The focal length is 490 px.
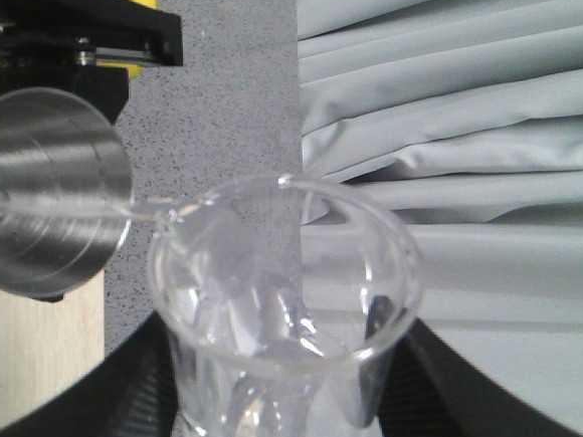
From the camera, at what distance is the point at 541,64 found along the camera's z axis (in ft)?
1.58

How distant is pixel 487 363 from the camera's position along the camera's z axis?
0.55 meters

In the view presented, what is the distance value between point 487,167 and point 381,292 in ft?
1.38

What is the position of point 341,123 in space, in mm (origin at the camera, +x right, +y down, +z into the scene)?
(61, -116, 596)

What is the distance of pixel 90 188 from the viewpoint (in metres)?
0.13

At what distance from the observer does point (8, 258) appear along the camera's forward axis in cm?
12.0

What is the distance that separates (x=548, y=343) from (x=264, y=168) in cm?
35.3

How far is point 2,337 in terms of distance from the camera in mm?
252

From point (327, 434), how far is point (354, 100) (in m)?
0.53

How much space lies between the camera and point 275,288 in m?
0.11

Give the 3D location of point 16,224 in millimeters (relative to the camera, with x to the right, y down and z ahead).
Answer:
(-71, 1, 127)

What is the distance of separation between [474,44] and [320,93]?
7.00 inches

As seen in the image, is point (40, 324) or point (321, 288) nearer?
point (321, 288)

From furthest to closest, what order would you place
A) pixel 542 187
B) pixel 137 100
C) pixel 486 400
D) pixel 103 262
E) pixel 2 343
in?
pixel 542 187, pixel 137 100, pixel 2 343, pixel 103 262, pixel 486 400

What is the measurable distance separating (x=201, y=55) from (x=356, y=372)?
0.40 meters

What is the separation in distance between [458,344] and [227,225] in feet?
1.70

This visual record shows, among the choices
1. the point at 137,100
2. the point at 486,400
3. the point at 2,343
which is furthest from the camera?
the point at 137,100

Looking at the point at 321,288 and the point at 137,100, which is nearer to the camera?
the point at 321,288

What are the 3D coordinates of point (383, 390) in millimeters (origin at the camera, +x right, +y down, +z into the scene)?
(20, 37, 107)

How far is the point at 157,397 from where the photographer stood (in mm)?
88

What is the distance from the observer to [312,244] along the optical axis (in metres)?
0.13

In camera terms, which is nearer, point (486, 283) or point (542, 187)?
point (542, 187)

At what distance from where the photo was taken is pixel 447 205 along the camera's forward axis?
1.703 feet
